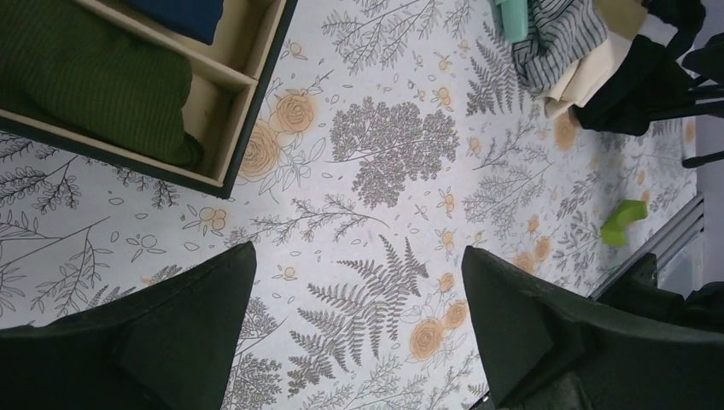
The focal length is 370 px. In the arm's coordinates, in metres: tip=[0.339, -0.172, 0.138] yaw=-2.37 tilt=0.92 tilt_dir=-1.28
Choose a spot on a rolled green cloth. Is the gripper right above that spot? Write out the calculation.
Rolled green cloth: at (94, 85)
Where the gripper would land: (266, 221)
Gap right in the picture ≈ -0.091 m
Gap up in the picture ≈ 0.070 m
Picture right, in the arm's axes = (cos(yaw), sin(yaw)) = (cos(-2.37), sin(-2.37)) = (-0.717, -0.697)
Picture up, in the arm's axes = (-sin(yaw), cos(yaw)) = (0.697, -0.717)
Move = gap right · picture right + gap up · picture up = -0.091 · (-0.717, -0.697) + 0.070 · (0.697, -0.717) = (0.114, 0.013) m
Goal = tip + move = (0.339, -0.172) + (0.114, 0.013) = (0.453, -0.159) m
Length of the move = √(0.114² + 0.013²) = 0.115 m
Lined up (within 0.02 m)? 0.115 ≥ 0.02, so no
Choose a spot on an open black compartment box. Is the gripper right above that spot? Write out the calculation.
Open black compartment box: at (253, 109)
Where the gripper would land: (266, 221)
Gap right in the picture ≈ -0.021 m
Gap up in the picture ≈ 0.068 m
Picture right, in the arm's axes = (cos(yaw), sin(yaw)) = (cos(-2.37), sin(-2.37)) = (-0.717, -0.697)
Picture up, in the arm's axes = (-sin(yaw), cos(yaw)) = (0.697, -0.717)
Move = gap right · picture right + gap up · picture up = -0.021 · (-0.717, -0.697) + 0.068 · (0.697, -0.717) = (0.062, -0.034) m
Goal = tip + move = (0.339, -0.172) + (0.062, -0.034) = (0.401, -0.206) m
Length of the move = √(0.062² + (-0.034)²) = 0.071 m
Lined up (within 0.02 m)? 0.071 ≥ 0.02, so no
